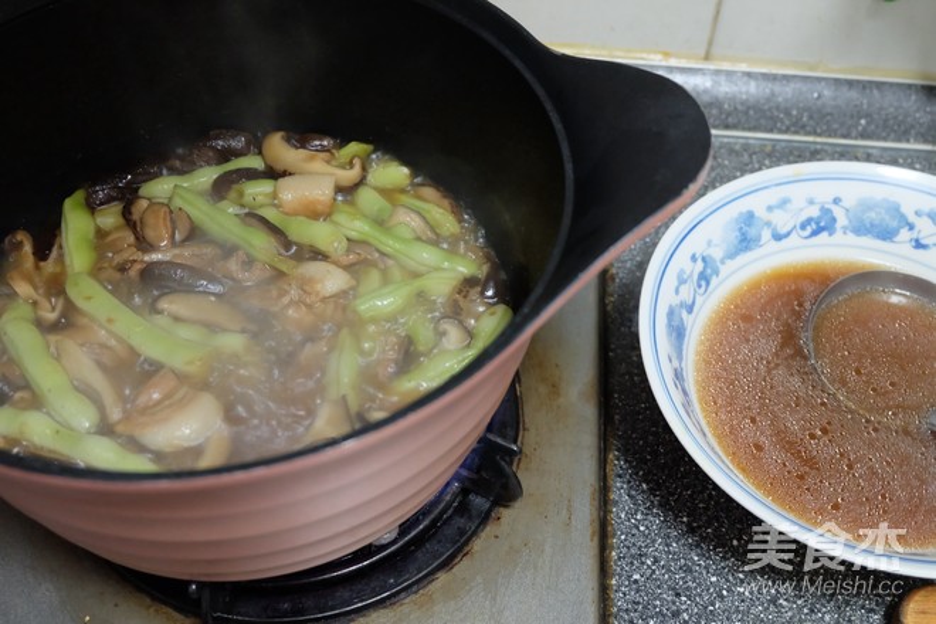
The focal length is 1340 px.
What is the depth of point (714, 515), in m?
0.498
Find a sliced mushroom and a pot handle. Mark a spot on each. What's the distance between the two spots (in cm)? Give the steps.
Sliced mushroom: pixel (172, 416), depth ≈ 45.2 cm
Pot handle: pixel (620, 152), depth ≈ 41.8 cm
Difference across the image ≈ 17.1 cm
Depth difference = 45.2 - 41.8 = 3.4 cm
Straight-line distance = sqrt(difference across the image^2 + depth difference^2) = sqrt(17.1^2 + 3.4^2) = 17.4 cm
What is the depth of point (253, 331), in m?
0.490
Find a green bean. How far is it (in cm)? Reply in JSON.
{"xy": [400, 246], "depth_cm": 51.8}
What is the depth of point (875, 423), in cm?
49.4
